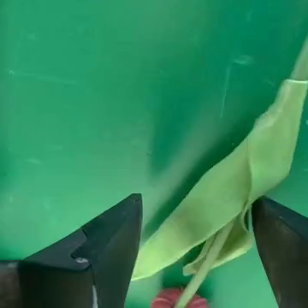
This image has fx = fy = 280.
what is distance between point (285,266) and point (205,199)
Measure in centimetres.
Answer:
Somewhere around 3.5 centimetres.
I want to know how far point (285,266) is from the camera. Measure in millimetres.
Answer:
79 millimetres from the camera.
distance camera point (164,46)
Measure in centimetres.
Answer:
Depth: 8.7 centimetres.
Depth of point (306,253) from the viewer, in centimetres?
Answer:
Its depth is about 6.8 centimetres.
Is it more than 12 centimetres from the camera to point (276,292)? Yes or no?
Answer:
no
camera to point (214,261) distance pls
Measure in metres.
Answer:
About 0.117 metres.
